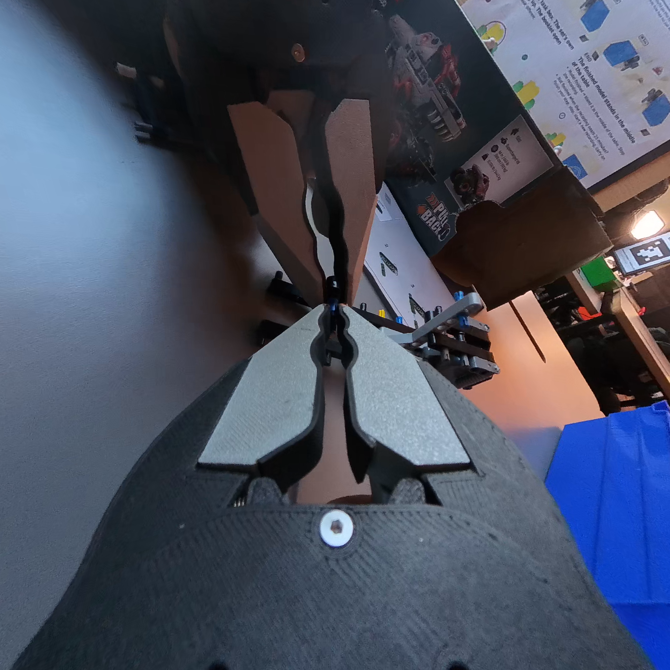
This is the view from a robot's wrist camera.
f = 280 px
Out of the surface at (34, 156) and the surface at (421, 301), the one further from the camera is the surface at (421, 301).
Out of the surface at (44, 197) and the surface at (146, 531), the one further from the camera is the surface at (44, 197).
Out of the surface at (136, 89) and the surface at (279, 214), the one further from the camera is the surface at (136, 89).
